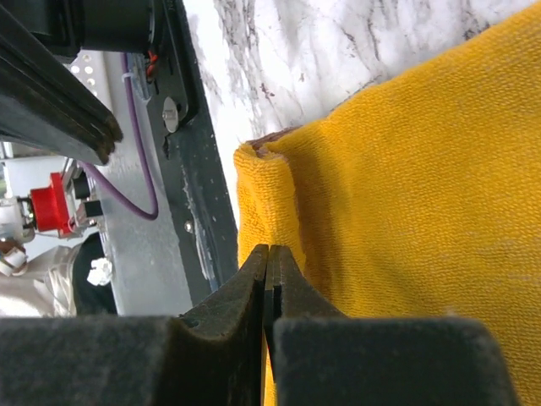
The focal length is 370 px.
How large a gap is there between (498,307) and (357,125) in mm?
79

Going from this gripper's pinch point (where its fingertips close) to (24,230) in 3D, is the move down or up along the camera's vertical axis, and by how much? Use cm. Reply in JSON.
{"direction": "down", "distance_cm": 4.9}

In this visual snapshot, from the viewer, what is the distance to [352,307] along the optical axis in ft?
0.535

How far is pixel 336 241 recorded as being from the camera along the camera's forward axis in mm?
165

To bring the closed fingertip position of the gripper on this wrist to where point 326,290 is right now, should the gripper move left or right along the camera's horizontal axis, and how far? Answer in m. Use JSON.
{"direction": "right", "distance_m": 0.026}

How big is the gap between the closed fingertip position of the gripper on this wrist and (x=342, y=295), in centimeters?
4.4

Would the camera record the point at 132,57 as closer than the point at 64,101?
No

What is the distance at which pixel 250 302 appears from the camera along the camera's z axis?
0.288 feet

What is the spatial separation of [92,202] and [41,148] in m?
0.668

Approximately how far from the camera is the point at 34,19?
24.1 centimetres

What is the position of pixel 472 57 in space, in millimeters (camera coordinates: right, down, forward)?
(59, -42, 103)

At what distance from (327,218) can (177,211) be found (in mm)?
235

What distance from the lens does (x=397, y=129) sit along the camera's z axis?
127mm

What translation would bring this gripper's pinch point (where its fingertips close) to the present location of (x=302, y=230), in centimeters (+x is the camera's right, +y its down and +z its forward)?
(1.5, -0.6, 2.8)

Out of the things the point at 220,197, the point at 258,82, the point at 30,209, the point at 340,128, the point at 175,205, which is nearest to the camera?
the point at 340,128

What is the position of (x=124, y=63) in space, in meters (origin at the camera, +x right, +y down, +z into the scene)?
(-0.162, -0.156, 0.415)

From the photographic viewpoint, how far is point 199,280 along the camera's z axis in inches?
13.87

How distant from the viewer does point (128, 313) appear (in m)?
0.661

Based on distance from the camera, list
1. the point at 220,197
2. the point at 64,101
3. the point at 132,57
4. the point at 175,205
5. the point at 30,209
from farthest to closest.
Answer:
the point at 30,209
the point at 132,57
the point at 175,205
the point at 220,197
the point at 64,101

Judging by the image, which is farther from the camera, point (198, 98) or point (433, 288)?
point (198, 98)

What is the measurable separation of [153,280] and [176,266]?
0.360ft

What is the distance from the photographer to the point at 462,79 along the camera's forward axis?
0.107m

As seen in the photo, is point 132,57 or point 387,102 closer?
point 387,102

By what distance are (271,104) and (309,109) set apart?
33mm

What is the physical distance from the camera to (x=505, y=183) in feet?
0.338

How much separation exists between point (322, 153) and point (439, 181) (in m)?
0.056

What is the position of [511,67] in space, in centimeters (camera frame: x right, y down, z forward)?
(6.6, -3.7, 9.5)
